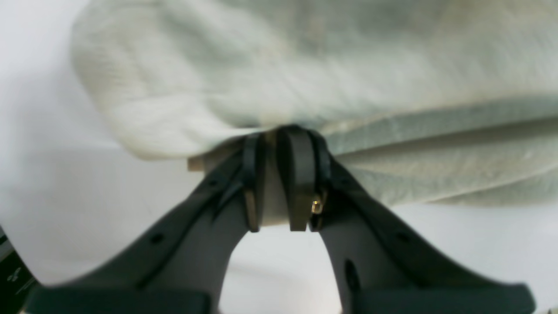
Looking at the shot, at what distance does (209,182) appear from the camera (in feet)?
0.272

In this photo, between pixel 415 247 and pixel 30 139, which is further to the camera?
pixel 30 139

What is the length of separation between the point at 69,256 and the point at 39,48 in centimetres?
17.3

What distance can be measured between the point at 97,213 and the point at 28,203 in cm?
6.7

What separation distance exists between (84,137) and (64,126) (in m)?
0.014

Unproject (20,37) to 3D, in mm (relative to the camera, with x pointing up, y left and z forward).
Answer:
(68, 146, 127)

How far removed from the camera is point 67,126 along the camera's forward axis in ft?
0.483

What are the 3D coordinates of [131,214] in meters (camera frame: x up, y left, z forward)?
(-0.039, 0.108, 0.168)

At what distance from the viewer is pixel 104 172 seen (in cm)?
15.7

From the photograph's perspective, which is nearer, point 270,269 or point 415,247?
point 415,247

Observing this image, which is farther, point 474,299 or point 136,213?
point 136,213

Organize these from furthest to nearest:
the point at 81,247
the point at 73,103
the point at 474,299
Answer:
1. the point at 81,247
2. the point at 73,103
3. the point at 474,299

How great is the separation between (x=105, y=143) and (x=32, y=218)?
0.122 metres

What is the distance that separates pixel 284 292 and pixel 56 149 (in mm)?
183

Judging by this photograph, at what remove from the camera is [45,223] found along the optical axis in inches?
7.59

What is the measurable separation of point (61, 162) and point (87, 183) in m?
0.022

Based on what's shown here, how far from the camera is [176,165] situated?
143mm

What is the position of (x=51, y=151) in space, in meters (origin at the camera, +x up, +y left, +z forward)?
(0.006, 0.157, 0.157)

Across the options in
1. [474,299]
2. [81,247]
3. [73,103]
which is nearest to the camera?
[474,299]

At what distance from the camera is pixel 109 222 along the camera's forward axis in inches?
6.94

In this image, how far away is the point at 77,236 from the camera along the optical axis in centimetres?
19.1

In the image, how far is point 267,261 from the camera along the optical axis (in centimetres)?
15.9

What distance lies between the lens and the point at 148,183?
0.154 m
